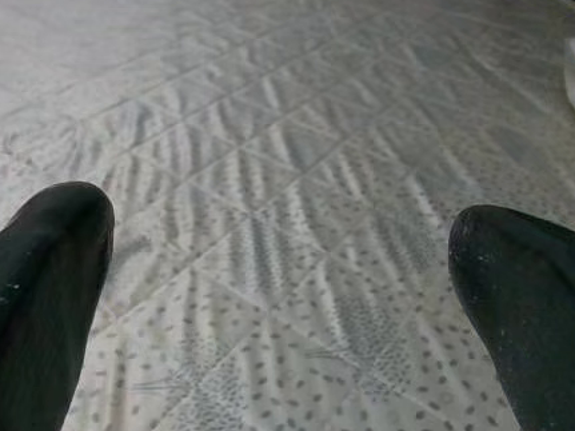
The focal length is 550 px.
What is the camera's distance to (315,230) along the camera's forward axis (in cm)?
57.3

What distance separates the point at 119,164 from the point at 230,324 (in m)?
0.26

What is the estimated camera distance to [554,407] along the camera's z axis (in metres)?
0.08

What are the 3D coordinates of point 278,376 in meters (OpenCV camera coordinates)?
(-0.008, 0.130, 0.443)

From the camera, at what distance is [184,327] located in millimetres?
469

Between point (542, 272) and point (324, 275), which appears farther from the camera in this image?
point (324, 275)

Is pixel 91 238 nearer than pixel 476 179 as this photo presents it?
Yes

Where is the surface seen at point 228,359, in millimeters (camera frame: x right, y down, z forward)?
(-49, 119, 450)

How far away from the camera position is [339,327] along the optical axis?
19.09 inches

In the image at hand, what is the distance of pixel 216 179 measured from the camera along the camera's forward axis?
0.62m

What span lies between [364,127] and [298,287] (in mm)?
301

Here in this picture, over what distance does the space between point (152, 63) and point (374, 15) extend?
0.45 m

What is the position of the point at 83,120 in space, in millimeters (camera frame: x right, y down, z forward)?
(-270, -125, 693)

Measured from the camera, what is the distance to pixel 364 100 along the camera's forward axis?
30.97 inches

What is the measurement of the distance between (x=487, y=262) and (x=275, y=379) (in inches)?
14.68

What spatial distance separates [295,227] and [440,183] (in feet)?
0.65

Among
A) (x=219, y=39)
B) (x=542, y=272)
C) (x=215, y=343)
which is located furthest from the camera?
(x=219, y=39)

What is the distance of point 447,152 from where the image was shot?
2.313ft

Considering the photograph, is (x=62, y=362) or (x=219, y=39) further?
(x=219, y=39)

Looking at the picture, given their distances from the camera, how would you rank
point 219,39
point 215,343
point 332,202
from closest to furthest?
point 215,343 < point 332,202 < point 219,39

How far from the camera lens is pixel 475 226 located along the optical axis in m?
0.10

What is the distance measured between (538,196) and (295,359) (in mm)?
376

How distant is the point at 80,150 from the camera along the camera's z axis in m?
0.64
